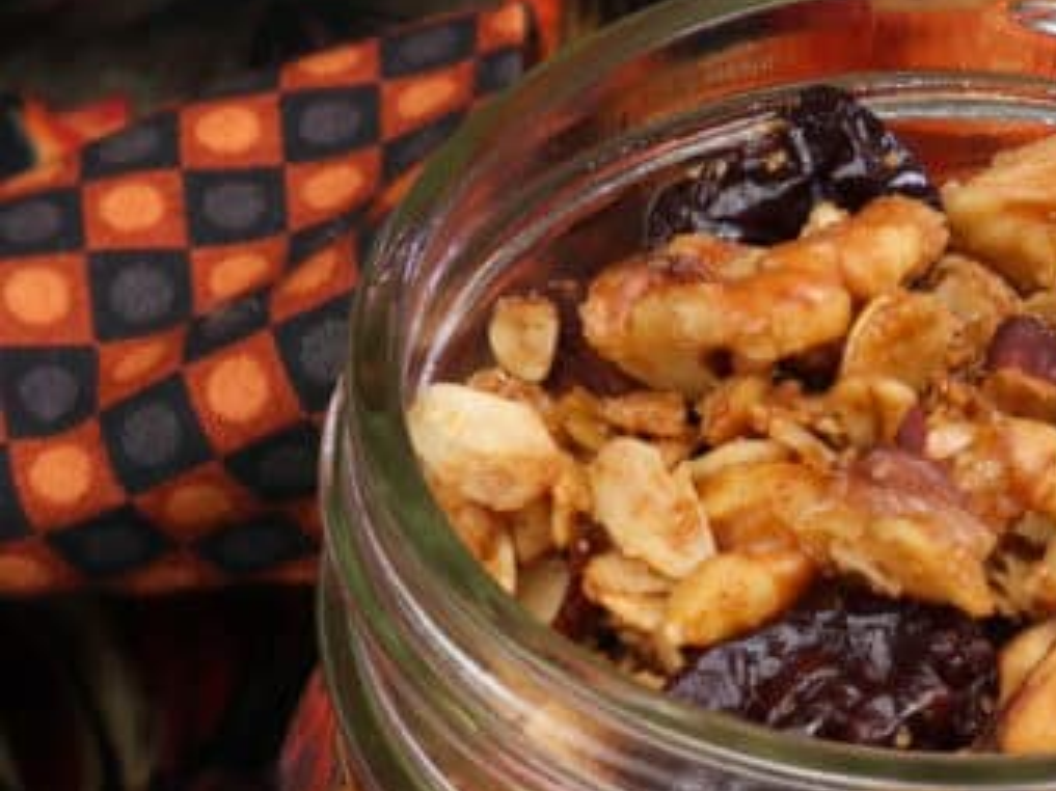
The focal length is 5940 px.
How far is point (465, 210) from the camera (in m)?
0.345
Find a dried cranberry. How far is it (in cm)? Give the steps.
Position in the image: (855, 674)
Opposite edges: (683, 671), (998, 677)
Size in pixels = sqrt((998 - 683)**2 + (677 - 671)**2) = 315 px
True size ~ 1.7 cm
Depth = focal length * true size / size in pixels = 5940 * 1.7 / 315 = 32.1 cm
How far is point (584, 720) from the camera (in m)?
0.310
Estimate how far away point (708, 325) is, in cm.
33.6
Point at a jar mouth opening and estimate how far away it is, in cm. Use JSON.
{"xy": [982, 776], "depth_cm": 30.2}
